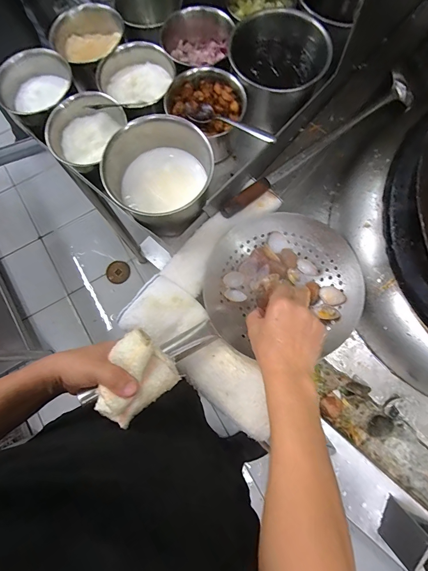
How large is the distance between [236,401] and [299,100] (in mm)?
489

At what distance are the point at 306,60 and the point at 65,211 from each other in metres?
1.364

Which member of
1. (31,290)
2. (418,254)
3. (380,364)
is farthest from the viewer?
(31,290)

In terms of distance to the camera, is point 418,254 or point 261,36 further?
point 261,36

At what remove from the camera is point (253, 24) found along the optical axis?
1.652 ft

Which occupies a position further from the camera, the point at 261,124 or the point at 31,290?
the point at 31,290

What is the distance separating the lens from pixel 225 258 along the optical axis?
0.521m

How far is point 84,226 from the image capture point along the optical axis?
4.505 ft

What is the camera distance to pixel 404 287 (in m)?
0.434

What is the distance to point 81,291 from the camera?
131.7 cm

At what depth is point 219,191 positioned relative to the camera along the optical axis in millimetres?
481

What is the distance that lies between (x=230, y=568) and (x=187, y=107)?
642 millimetres

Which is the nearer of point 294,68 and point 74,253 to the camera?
point 294,68

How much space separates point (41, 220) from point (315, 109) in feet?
4.778

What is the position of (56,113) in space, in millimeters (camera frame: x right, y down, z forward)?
(-246, -269, 496)

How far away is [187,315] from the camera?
19.63 inches

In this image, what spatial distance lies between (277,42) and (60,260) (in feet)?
3.777

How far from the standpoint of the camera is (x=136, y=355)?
368 millimetres

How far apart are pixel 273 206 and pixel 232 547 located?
0.490m

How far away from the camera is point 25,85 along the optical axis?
1.798 ft

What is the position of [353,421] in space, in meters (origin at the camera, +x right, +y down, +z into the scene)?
(0.220, 0.215, 0.500)

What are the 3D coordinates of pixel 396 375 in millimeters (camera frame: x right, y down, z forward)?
(300, 148, 521)

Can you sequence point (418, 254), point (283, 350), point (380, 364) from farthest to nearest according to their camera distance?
1. point (380, 364)
2. point (418, 254)
3. point (283, 350)
